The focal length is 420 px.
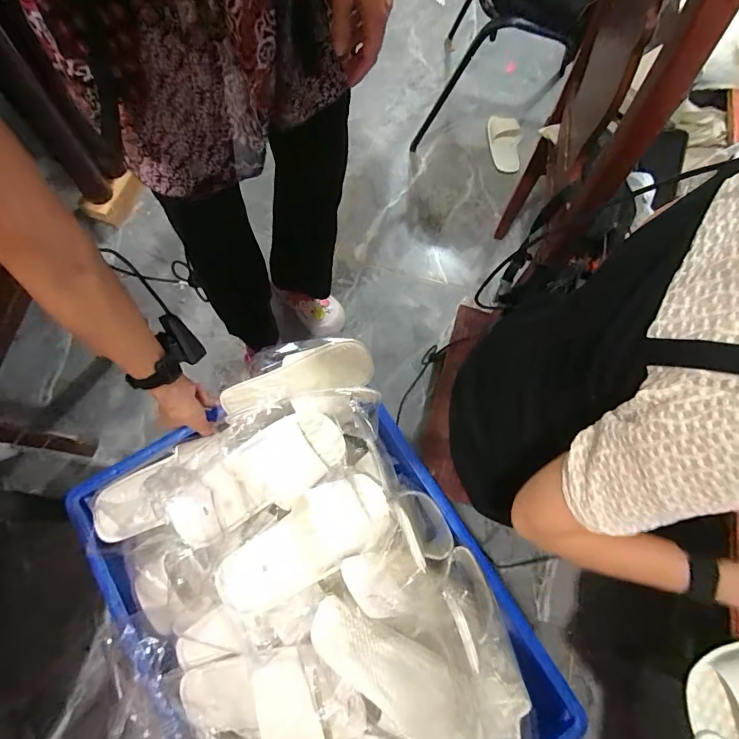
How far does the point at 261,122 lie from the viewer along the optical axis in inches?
21.67

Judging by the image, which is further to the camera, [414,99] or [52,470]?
[414,99]

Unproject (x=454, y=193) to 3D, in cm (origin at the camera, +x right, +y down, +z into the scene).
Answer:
(27.9, -57.4, 137.8)

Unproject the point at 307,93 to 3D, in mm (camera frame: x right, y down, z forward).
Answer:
(-89, -394, 605)

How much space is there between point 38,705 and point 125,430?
0.607m

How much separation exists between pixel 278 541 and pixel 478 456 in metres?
0.388

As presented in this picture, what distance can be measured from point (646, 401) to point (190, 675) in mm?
593

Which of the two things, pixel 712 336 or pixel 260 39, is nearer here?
pixel 712 336

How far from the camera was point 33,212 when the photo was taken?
28.9 centimetres

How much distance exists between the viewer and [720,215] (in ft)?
1.252

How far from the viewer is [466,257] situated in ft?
4.266

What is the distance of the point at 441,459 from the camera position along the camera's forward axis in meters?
0.842

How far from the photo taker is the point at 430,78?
1.536 m

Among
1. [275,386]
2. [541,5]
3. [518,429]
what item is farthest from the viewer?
[541,5]

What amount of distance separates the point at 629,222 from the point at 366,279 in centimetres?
66.6

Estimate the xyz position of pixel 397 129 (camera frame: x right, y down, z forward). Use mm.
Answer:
(97, -817, 1436)

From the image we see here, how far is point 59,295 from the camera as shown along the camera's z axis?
1.176 feet

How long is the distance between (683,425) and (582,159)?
0.582 m

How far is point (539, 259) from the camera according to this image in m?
0.832

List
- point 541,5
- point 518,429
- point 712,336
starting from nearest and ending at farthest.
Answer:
point 712,336
point 518,429
point 541,5

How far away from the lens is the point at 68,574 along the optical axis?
3.441 feet

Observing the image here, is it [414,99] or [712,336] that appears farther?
[414,99]

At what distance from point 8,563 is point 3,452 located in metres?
0.262
